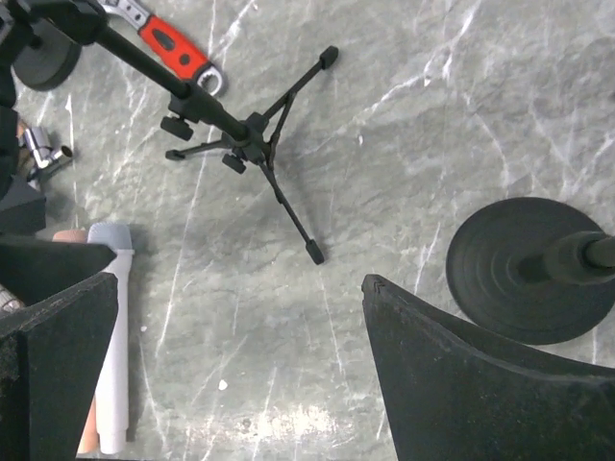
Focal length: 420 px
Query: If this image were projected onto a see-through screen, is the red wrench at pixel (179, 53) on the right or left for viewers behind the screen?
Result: right
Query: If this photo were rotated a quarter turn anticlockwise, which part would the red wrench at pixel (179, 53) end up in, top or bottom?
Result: bottom
